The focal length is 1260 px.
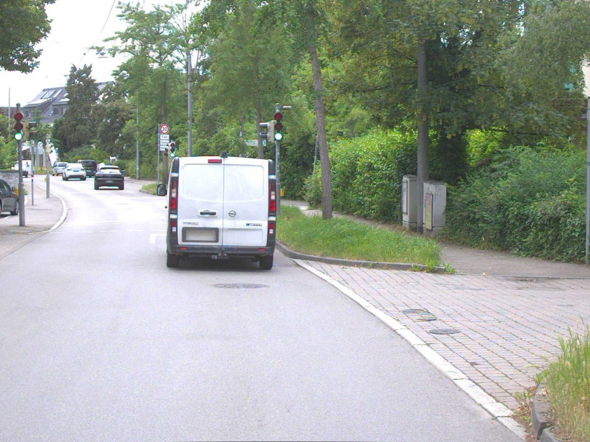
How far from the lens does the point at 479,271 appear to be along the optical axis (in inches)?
846

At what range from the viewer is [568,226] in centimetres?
2355

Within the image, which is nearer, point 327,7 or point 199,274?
point 199,274

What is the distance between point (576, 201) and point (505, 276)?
3.29 metres

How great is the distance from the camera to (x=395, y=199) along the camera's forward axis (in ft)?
122

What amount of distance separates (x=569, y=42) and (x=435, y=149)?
10.8 metres

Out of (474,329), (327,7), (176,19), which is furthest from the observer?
(176,19)

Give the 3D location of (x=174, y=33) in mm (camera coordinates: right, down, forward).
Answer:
(-7595, -11739, 79409)

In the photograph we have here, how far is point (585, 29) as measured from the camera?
21.5 m

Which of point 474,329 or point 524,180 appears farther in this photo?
point 524,180

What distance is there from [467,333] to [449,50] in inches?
790

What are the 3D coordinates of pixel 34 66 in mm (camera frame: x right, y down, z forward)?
(-6643, -3909, 32045)

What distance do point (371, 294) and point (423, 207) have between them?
16.6 m

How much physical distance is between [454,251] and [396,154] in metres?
12.0

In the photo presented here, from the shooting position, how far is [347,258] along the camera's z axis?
23169 mm

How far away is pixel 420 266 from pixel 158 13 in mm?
58528

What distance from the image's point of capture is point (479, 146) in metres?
36.4

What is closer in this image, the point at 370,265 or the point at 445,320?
the point at 445,320

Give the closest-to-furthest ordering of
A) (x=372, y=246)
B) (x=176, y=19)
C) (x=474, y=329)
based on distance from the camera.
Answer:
(x=474, y=329) < (x=372, y=246) < (x=176, y=19)

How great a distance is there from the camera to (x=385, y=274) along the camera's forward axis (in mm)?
20657

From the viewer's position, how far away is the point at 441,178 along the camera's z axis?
31628 mm

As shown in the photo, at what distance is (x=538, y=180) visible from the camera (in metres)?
25.4

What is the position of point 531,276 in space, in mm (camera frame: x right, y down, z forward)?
(3889, 914, 20870)
